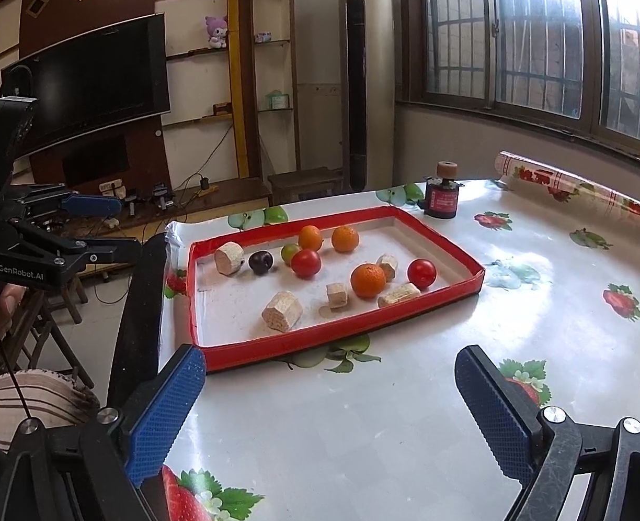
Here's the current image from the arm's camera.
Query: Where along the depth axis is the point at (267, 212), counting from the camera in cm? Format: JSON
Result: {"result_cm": 50.2}
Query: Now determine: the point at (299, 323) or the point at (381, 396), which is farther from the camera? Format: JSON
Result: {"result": "point at (299, 323)"}
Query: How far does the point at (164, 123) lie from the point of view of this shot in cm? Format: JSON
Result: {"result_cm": 186.7}
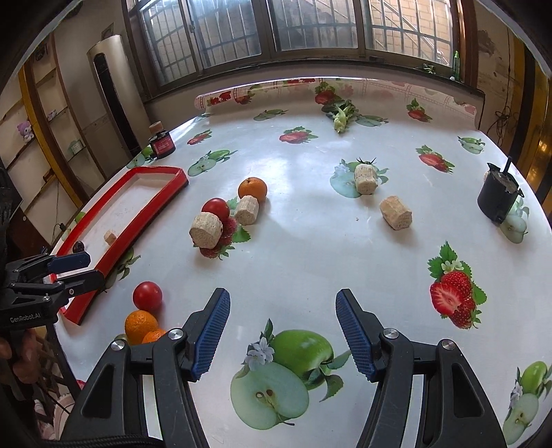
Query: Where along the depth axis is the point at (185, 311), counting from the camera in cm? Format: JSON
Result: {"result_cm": 18.1}
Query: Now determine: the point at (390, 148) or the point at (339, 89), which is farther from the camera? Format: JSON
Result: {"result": "point at (339, 89)"}
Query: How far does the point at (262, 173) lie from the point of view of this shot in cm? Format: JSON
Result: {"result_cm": 31.0}
